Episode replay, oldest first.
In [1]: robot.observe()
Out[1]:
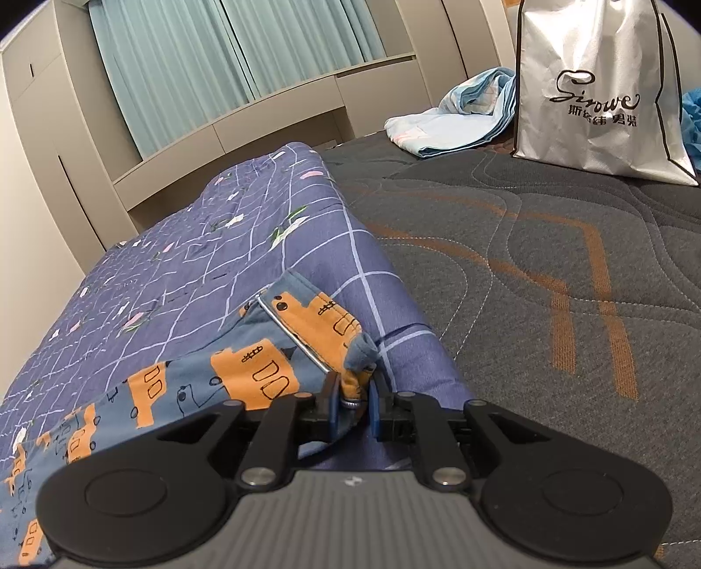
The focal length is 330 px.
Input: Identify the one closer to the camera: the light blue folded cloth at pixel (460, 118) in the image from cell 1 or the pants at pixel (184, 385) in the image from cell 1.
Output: The pants is the nearer one.
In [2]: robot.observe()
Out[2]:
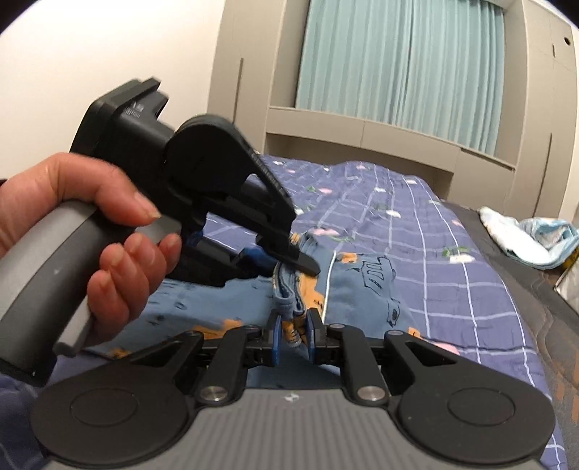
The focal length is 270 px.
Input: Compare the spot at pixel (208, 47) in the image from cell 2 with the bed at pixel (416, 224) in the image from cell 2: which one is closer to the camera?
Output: The bed at pixel (416, 224) in the image from cell 2 is nearer the lens.
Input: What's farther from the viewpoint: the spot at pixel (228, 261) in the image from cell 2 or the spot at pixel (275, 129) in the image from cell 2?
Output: That's the spot at pixel (275, 129) in the image from cell 2.
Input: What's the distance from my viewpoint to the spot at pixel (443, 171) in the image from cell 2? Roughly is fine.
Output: Its depth is about 1626 mm.
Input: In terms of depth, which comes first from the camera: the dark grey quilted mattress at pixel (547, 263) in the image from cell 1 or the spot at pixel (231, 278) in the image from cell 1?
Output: It looks like the dark grey quilted mattress at pixel (547, 263) in the image from cell 1 is nearer.
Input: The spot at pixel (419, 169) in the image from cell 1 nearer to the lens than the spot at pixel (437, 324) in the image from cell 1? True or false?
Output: False.
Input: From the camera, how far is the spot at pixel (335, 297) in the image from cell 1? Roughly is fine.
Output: It's 214 mm away.
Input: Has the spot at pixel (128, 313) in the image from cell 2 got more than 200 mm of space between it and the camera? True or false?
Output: False.
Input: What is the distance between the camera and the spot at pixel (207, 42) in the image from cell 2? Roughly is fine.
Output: 1536 mm from the camera.
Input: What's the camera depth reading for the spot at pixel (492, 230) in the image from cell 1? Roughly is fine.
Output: It's 322 mm away.
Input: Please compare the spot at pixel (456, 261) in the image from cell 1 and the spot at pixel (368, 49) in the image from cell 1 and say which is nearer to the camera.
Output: The spot at pixel (456, 261) in the image from cell 1 is closer to the camera.
